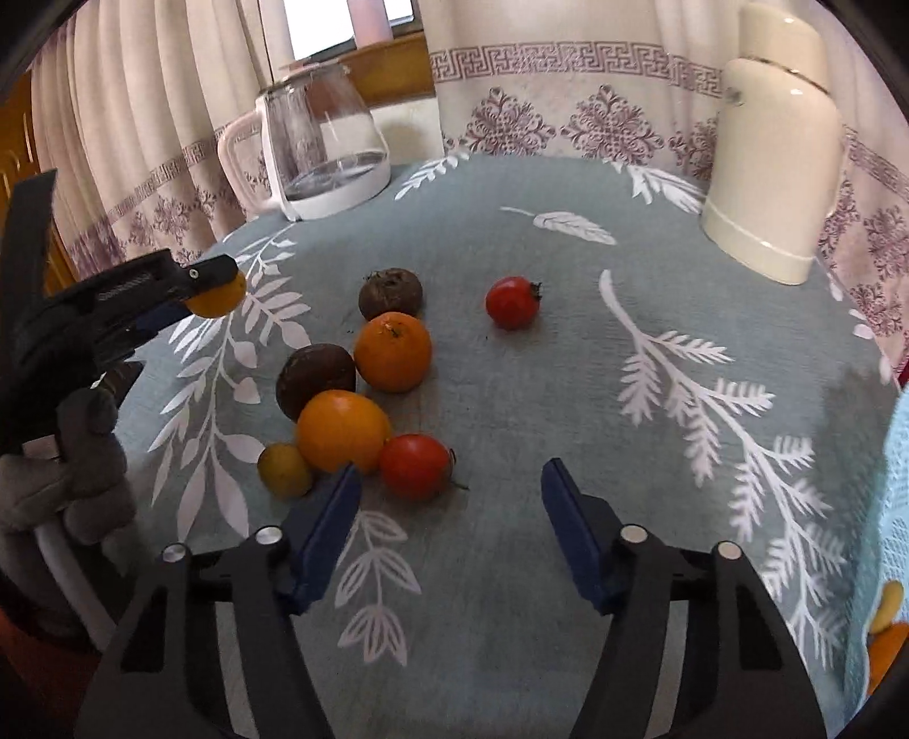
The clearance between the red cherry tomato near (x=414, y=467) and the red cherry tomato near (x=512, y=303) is 8.2 centimeters.
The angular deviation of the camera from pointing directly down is 41°.
